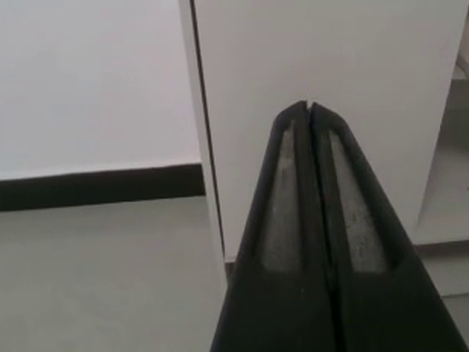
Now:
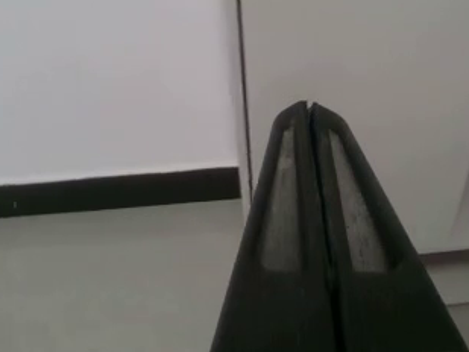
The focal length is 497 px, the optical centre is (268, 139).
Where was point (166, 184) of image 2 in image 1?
[143, 180]
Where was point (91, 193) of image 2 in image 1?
[69, 189]
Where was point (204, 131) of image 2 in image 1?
[179, 127]
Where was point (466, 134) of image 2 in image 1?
[426, 128]
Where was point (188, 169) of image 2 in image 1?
[165, 165]
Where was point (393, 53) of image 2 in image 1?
[348, 49]
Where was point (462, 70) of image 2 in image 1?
[417, 65]
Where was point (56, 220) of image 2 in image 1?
[35, 216]
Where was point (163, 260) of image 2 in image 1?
[139, 255]
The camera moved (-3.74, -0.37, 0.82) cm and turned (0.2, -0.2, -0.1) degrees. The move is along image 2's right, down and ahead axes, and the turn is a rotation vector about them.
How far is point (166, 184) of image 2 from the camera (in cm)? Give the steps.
In image 1: (143, 180)
Lens distortion: small
With the camera's turn undone = (143, 180) rotated by (-0.2, 0.2, 0.1) degrees = (145, 181)
Parallax in x = 145 - 166 = -21 px
Pixels from centre = 145 - 268 = -123 px
Depth = (focal length · move right - pixels from centre · move ahead) / parallax = (497 · (-3.74) - (-123) · 0.82) / (-21) = (-1858.78 - (-100.86)) / (-21) = -1757.92 / (-21) = 83.7 cm
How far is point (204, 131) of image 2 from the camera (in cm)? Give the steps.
In image 1: (179, 127)
Lens distortion: small
With the camera's turn undone = (179, 127) rotated by (-0.2, 0.2, 0.1) degrees = (181, 129)
Parallax in x = 181 - 204 = -23 px
Pixels from centre = 181 - 268 = -87 px
Depth = (focal length · move right - pixels from centre · move ahead) / parallax = (497 · (-3.74) - (-87) · 0.82) / (-23) = (-1858.78 - (-71.34)) / (-23) = -1787.44 / (-23) = 77.7 cm
